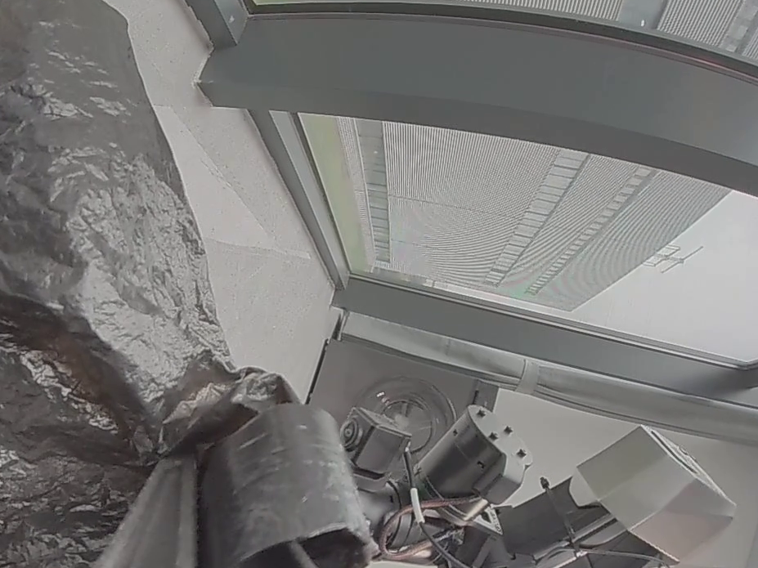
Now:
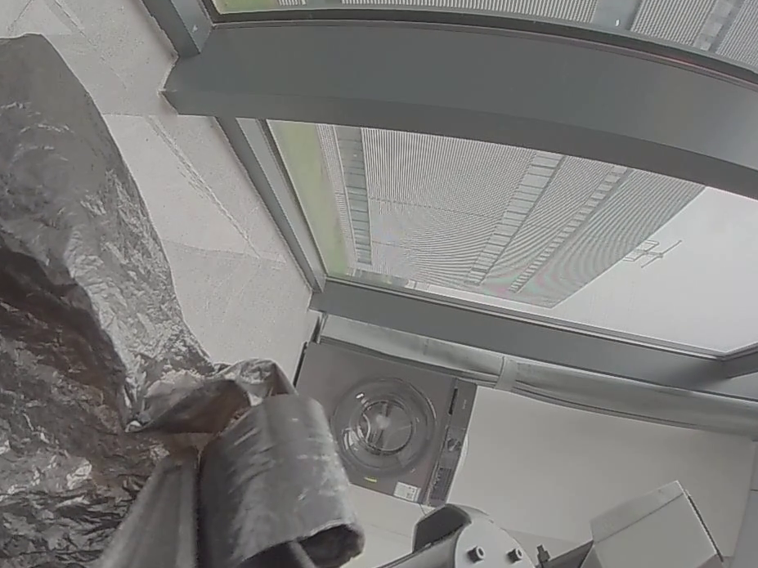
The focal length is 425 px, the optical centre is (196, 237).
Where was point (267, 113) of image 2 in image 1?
[299, 106]
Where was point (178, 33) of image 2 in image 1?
[215, 23]
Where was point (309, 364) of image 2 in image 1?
[329, 361]
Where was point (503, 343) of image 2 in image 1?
[524, 345]
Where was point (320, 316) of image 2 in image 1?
[341, 313]
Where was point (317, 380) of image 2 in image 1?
[336, 379]
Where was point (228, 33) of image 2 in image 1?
[264, 25]
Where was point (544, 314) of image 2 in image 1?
[565, 317]
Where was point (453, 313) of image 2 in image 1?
[473, 314]
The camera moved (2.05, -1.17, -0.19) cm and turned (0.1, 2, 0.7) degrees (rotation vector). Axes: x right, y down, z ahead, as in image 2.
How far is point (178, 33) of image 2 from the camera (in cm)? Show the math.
Same point in image 1: (215, 23)
Lens distortion: too large to triangulate
Estimated depth ≈ 63.0 cm
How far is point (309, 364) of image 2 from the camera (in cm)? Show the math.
Same point in image 1: (329, 361)
Lens distortion: small
With the camera's turn undone = (329, 361) rotated by (-0.1, -2, -0.7) degrees = (314, 359)
Parallax in x = 314 − 309 = 5 px, too small to triangulate
Estimated depth ≈ 202.4 cm
